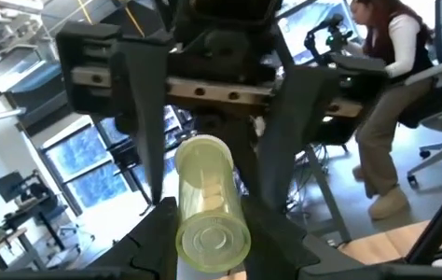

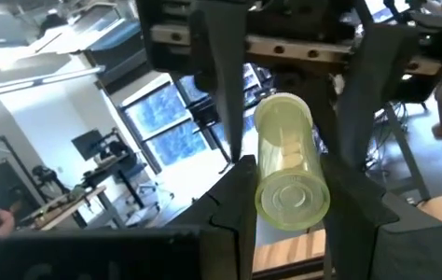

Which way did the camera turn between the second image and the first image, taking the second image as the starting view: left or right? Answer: right
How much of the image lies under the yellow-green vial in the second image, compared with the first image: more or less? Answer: more
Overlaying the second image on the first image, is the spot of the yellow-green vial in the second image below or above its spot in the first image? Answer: above
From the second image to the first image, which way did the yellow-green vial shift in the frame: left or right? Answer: left
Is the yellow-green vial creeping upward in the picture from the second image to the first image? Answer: no
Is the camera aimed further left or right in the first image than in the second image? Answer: right
